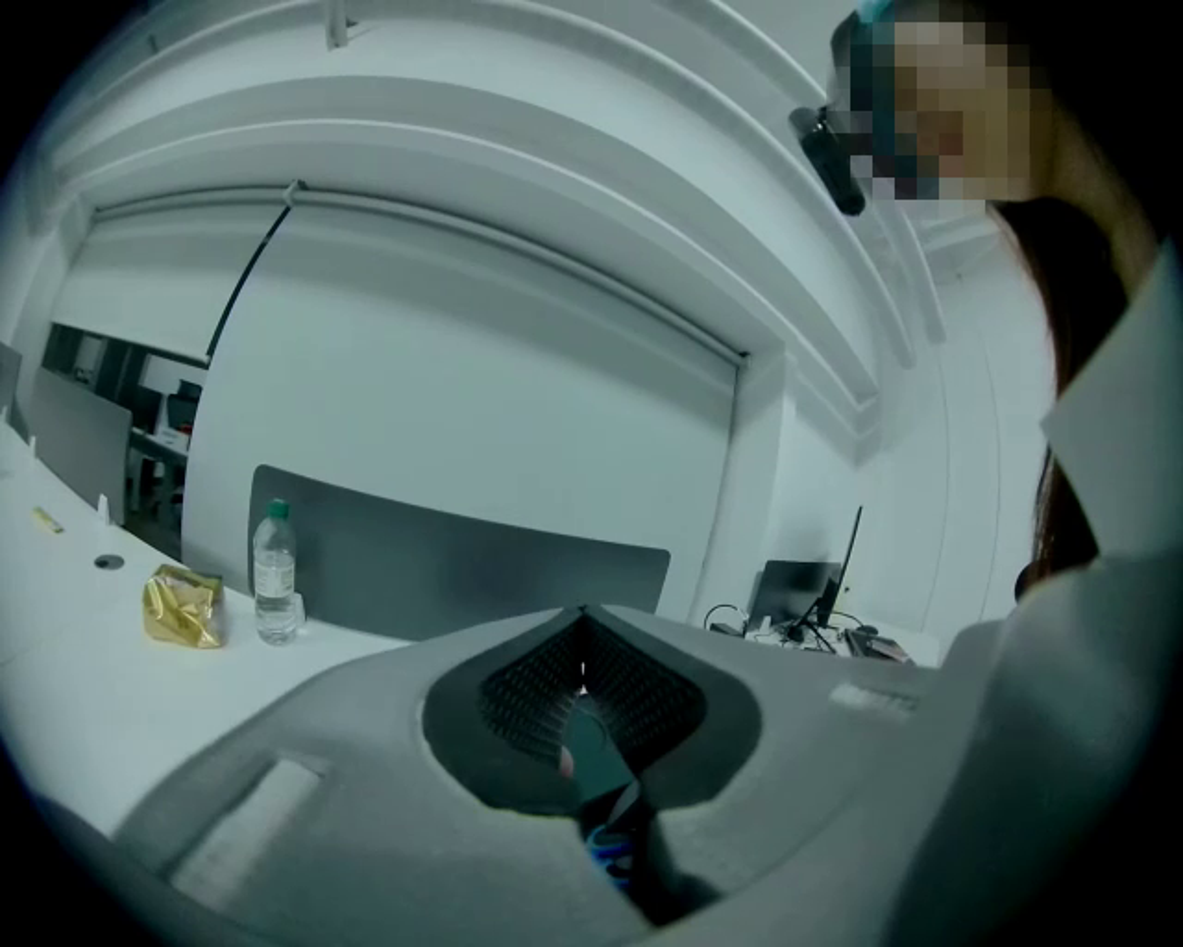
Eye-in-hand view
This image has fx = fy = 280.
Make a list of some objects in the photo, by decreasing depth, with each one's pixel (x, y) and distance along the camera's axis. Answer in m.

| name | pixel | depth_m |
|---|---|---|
| black computer monitor | [786, 590] | 0.845 |
| gray desk divider | [366, 563] | 0.379 |

